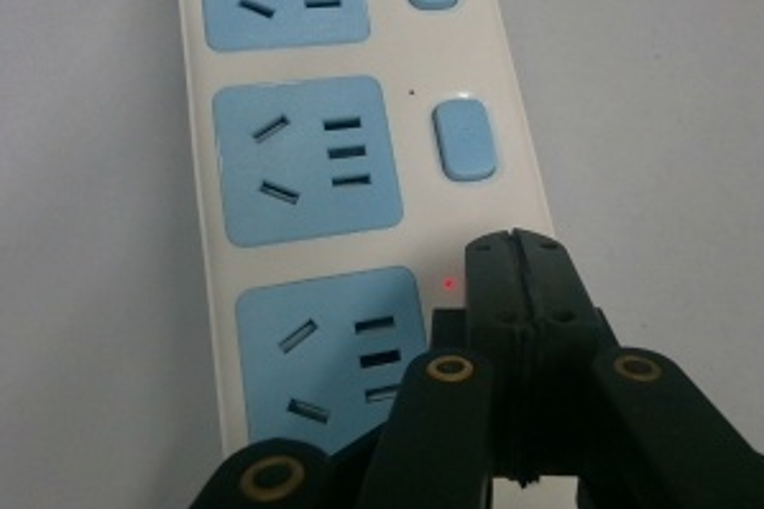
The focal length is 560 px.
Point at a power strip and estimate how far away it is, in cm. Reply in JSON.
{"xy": [364, 154], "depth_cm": 11.7}
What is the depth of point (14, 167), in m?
0.132
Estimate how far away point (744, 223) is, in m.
0.163
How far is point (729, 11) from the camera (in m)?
0.182
